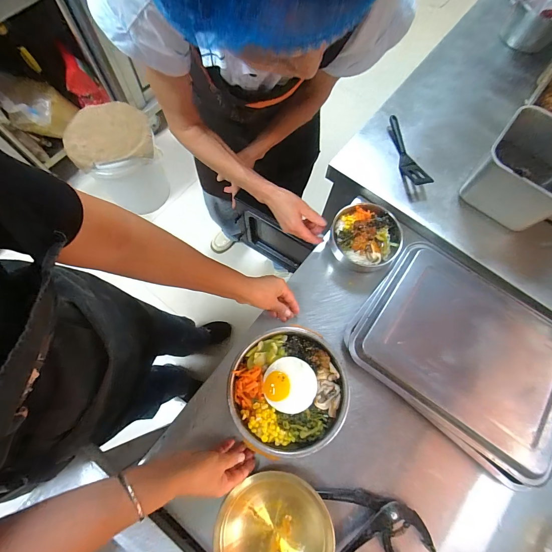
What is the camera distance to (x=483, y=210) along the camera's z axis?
637mm

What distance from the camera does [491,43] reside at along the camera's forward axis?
2.733 feet

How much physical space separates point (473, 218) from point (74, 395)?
2.602ft

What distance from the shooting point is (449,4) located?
2068 millimetres

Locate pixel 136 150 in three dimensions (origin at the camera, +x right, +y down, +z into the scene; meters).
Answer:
(-0.518, -0.466, 1.140)

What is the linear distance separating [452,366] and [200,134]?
60.8 centimetres

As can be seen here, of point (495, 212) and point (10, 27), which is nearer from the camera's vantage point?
point (495, 212)

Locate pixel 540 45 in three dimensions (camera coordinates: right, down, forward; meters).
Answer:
(0.683, -0.597, 0.795)

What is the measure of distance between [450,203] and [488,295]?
209 millimetres

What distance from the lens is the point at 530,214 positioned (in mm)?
575

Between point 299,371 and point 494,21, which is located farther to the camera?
point 494,21

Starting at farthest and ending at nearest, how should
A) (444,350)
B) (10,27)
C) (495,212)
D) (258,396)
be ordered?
(10,27)
(495,212)
(444,350)
(258,396)

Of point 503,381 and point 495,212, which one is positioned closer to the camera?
point 503,381

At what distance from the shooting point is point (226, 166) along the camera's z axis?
1.883 feet

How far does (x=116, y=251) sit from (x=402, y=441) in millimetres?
544

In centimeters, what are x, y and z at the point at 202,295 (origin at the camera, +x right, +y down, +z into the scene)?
(-32.0, 8.3, 132.9)

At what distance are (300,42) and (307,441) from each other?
49.2cm

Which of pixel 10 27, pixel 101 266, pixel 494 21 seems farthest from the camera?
pixel 10 27

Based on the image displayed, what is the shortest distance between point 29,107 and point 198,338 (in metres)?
1.116

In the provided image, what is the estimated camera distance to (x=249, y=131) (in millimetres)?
718

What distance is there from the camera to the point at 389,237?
0.608 m

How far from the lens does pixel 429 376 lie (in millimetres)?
537

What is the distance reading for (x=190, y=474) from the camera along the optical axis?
410 millimetres
